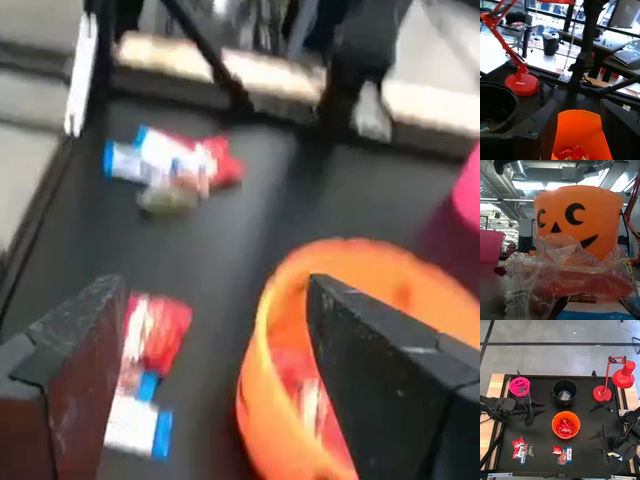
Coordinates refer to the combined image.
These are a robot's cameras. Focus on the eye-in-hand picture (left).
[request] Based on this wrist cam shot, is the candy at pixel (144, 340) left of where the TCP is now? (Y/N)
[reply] Y.
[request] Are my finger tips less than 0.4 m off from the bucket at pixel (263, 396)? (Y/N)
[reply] Y.
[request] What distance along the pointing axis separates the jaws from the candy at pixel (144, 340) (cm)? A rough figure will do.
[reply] Roughly 24 cm.
